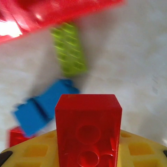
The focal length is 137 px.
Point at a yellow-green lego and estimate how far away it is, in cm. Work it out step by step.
Location: (68, 48)
Edges: (62, 23), (75, 74)
Apparent span = sqrt((75 - 62)^2 + (74 - 23)^2) = 53 px
Real span: about 6.5 cm
Depth = focal length * real span / apparent span = 137 * 6.5 / 53 = 16.8 cm
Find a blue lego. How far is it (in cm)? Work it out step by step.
Location: (44, 106)
Edges: (19, 124), (76, 87)
Apparent span = sqrt((76 - 19)^2 + (124 - 87)^2) = 68 px
Real span: about 8.6 cm
Depth = focal length * real span / apparent span = 137 * 8.6 / 68 = 17.3 cm
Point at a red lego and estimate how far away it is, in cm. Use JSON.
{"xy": [88, 125], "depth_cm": 6.5}
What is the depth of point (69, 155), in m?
0.07
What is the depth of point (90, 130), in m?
0.07
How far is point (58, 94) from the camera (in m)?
0.16
